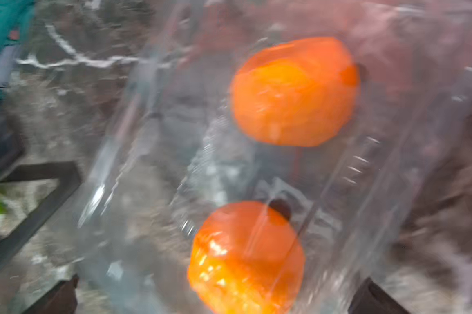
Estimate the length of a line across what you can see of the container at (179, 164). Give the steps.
Actual span ≈ 21.8 cm
Opposite edges: (125, 92), (406, 213)
Span in pixels = √((406 − 125)² + (213 − 92)²) = 306 px
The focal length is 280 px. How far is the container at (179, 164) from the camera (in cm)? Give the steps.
Depth = focal length × actual span / span in pixels = 280 × 21.8 / 306 = 19.9 cm
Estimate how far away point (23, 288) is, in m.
0.282
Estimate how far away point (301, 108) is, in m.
0.130
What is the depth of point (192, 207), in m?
0.196
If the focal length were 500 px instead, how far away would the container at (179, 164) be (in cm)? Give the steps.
Depth = focal length × actual span / span in pixels = 500 × 21.8 / 306 = 35.6 cm
